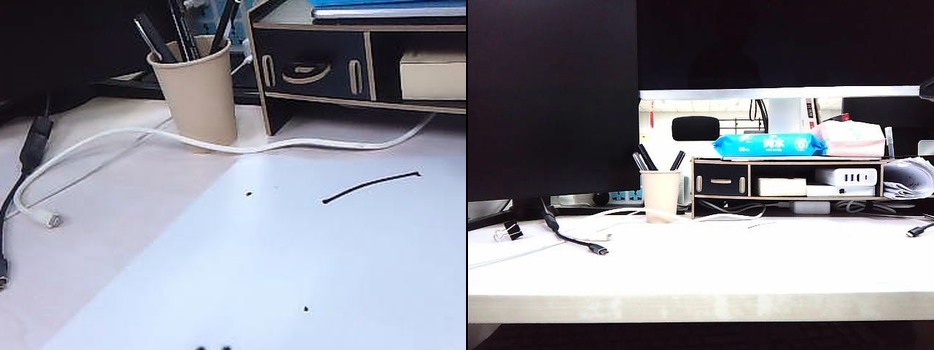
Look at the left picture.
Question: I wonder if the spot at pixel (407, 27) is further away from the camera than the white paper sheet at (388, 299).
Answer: Yes.

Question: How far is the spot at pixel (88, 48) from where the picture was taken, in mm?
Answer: 595

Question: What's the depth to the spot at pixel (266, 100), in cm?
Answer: 51.7

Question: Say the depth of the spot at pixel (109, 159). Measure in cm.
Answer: 55.8

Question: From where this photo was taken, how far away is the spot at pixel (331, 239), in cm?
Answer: 38.6

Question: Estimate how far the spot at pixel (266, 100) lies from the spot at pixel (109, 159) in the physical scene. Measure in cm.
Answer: 16.4

